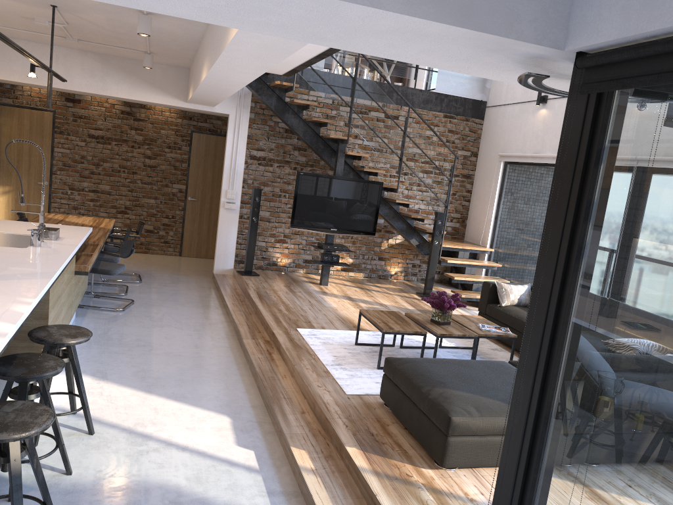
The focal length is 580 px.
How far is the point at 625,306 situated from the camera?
1695 millimetres

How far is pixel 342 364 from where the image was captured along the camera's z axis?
489cm

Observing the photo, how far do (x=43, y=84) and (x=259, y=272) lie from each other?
3673mm

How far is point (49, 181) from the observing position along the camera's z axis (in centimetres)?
915

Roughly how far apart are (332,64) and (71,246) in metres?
4.10

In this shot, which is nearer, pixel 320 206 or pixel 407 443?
pixel 407 443

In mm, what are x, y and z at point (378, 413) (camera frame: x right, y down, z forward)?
(286, 1045, 3997)

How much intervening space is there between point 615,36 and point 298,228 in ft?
20.4

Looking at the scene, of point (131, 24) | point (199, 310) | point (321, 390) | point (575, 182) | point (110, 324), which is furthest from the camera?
point (199, 310)

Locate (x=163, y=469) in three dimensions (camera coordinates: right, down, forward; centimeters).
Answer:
(-99, 119, 333)

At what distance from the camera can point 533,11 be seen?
173 centimetres

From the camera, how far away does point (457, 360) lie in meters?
4.20

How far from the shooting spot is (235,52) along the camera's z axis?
11.6 ft

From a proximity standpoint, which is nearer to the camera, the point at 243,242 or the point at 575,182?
the point at 575,182

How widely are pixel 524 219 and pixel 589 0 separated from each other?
670cm

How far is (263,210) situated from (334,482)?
5.66 meters

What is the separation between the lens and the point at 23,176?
9031 millimetres

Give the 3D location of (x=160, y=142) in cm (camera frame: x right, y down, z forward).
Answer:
(-288, -194, 952)

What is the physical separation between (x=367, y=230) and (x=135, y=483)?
5.29 meters

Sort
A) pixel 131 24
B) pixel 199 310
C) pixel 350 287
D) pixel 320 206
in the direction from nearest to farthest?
1. pixel 131 24
2. pixel 199 310
3. pixel 320 206
4. pixel 350 287

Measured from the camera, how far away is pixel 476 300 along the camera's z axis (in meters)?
7.90

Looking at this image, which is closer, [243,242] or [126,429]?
[126,429]

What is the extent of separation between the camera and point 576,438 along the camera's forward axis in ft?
6.04
